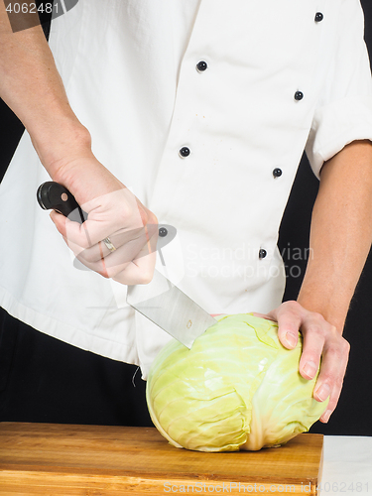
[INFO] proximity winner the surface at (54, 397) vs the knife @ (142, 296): The knife @ (142, 296).
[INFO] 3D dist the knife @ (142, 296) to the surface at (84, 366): 305 millimeters.
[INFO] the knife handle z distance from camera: 807 millimeters.
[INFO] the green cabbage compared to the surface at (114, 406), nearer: The green cabbage.
